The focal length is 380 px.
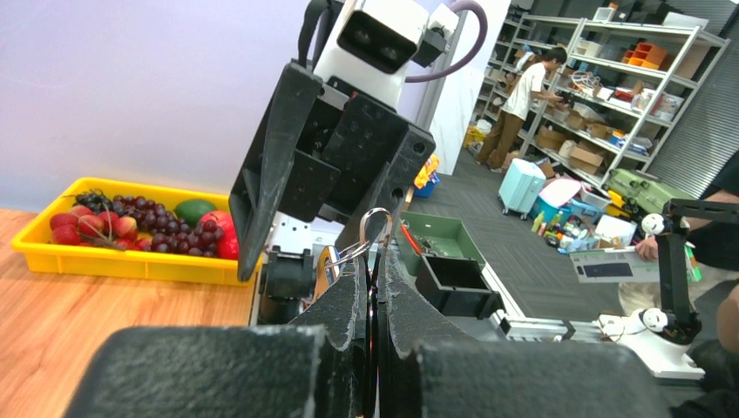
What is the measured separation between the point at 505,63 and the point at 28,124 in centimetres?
550.3

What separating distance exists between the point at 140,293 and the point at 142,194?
0.854 ft

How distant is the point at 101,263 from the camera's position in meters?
0.611

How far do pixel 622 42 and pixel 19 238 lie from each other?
549.9 cm

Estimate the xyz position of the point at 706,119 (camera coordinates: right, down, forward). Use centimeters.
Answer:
(320.9, -90.4, 361.9)

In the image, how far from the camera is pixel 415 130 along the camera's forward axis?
239 millimetres

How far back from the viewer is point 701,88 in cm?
368.9

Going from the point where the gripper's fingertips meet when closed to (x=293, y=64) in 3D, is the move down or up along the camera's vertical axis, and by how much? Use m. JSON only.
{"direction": "up", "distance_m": 0.099}

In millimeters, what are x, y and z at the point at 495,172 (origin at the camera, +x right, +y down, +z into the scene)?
(1606, -537, 5075)

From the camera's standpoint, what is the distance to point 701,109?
12.025ft

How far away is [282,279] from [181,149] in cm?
42.6

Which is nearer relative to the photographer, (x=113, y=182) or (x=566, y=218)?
(x=113, y=182)

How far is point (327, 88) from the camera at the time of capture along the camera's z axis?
0.763 ft

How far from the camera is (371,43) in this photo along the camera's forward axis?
0.218 meters

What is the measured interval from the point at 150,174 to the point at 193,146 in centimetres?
11.4

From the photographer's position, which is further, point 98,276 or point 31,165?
point 31,165

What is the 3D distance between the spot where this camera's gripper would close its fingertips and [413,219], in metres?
0.872

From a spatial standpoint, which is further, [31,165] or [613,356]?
[31,165]

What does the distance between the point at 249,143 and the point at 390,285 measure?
2.555 ft

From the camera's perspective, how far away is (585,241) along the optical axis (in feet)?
11.370

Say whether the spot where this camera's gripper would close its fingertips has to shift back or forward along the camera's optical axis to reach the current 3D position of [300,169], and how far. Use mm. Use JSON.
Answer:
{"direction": "forward", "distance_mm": 100}

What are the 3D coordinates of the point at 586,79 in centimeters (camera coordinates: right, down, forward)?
(254.7, -161.0, 451.5)

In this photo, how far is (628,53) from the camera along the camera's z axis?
420.3 cm

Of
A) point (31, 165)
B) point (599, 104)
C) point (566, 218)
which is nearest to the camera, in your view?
point (31, 165)

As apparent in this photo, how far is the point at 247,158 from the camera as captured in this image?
239 mm

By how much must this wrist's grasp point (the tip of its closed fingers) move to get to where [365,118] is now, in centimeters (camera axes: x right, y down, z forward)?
(-0.5, -7.6, 8.8)

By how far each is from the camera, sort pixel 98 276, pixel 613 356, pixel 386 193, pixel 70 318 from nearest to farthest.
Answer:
pixel 613 356
pixel 386 193
pixel 70 318
pixel 98 276
